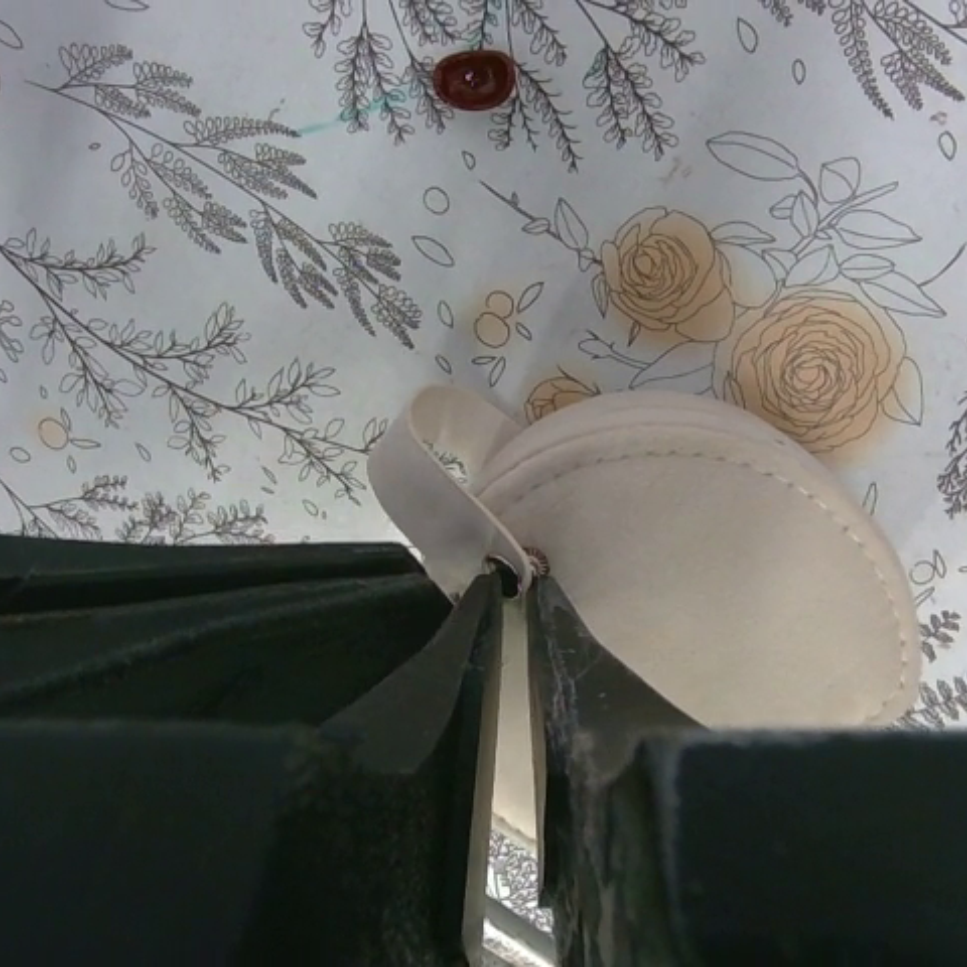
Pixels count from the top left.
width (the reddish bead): 1.2 centimeters.
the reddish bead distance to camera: 16.8 centimeters.
